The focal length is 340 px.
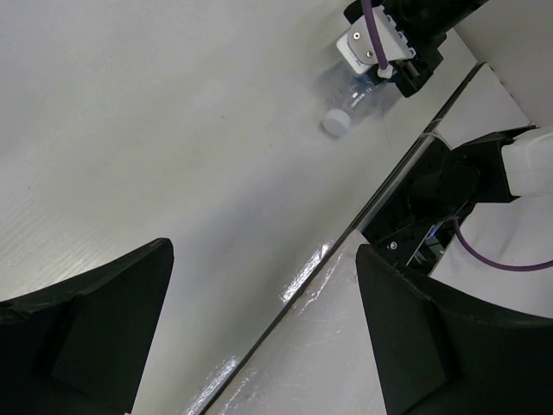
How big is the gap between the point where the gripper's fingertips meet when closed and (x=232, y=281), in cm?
21.4

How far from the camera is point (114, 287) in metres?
0.098

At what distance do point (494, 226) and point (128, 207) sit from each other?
0.512m

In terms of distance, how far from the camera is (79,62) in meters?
0.329

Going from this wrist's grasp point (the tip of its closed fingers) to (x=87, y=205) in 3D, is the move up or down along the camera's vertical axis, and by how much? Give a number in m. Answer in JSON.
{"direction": "up", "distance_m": 0.022}

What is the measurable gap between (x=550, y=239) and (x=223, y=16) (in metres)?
0.612

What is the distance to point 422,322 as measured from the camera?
8.3cm

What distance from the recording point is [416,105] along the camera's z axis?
0.491 m

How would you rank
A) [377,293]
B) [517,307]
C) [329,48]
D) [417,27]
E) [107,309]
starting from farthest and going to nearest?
[517,307] > [329,48] > [417,27] > [377,293] > [107,309]

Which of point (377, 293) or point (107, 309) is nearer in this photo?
point (107, 309)

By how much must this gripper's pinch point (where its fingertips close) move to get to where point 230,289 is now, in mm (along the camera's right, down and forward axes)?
(-41, 64, 200)

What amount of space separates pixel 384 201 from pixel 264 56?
0.232m

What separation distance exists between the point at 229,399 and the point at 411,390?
29.0 centimetres

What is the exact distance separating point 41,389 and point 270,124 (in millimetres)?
358

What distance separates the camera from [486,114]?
21.22 inches

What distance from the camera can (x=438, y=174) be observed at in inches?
15.81

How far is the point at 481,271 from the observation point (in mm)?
489

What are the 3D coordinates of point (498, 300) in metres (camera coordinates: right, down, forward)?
(0.325, 0.132, 0.493)

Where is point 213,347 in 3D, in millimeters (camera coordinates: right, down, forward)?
(-62, 135, 334)

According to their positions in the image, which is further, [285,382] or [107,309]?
[285,382]

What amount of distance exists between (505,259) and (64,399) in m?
0.589

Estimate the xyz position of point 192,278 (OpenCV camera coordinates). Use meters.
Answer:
(-0.084, 0.068, 0.337)

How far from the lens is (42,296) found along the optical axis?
0.082 metres

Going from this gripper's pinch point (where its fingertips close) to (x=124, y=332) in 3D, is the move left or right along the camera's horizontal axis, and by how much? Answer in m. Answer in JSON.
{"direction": "left", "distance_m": 0.041}

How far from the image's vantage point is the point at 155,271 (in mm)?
129

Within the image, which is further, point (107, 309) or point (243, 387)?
point (243, 387)

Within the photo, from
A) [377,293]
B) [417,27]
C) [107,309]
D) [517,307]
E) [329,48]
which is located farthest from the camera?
[517,307]
